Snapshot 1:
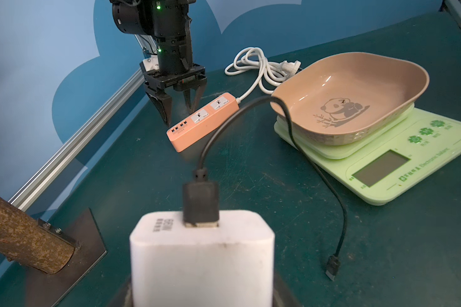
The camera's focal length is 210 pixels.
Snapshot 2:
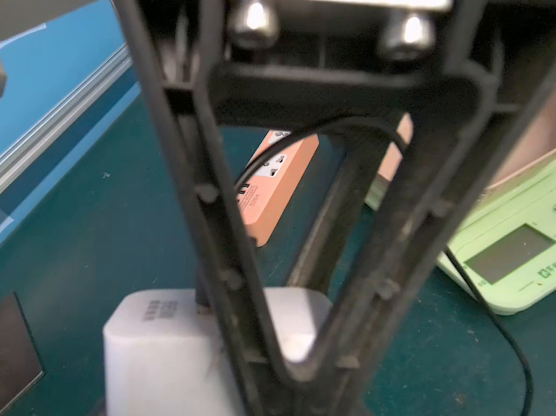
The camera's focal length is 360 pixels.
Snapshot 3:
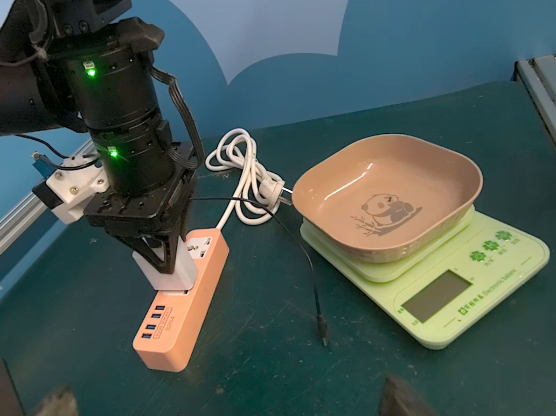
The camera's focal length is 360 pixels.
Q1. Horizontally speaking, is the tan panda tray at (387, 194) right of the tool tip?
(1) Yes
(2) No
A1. 1

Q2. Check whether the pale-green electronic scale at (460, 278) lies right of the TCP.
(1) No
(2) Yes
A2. 2

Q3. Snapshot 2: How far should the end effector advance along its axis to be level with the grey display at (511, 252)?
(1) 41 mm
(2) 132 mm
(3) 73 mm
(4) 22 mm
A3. 2

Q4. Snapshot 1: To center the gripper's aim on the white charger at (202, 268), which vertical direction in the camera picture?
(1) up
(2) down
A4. 1

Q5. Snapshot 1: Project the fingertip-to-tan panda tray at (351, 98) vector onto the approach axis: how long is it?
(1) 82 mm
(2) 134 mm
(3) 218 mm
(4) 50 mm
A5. 3

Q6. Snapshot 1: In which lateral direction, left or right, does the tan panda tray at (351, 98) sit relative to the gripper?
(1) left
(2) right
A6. 2

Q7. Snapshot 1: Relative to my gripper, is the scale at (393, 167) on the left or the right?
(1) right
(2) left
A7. 1

